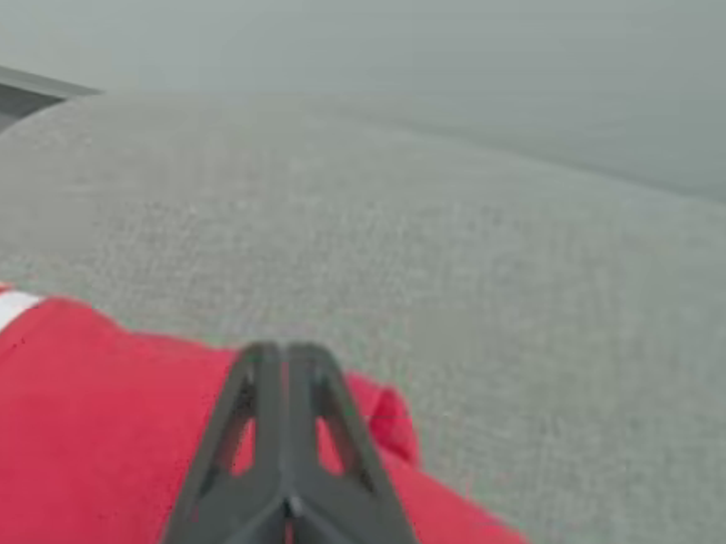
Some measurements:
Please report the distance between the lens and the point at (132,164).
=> Estimated at 26.8 cm.
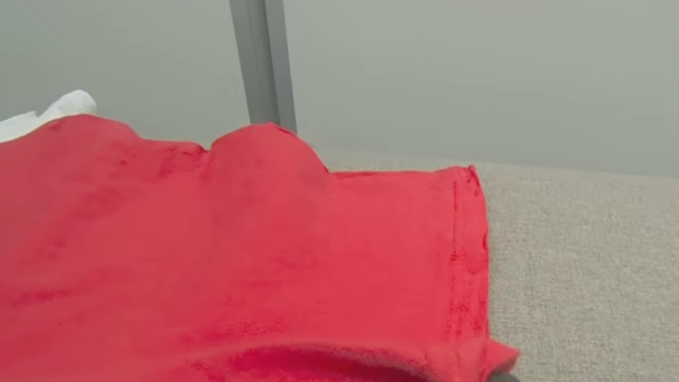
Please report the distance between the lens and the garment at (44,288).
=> Estimated at 25.6 cm.
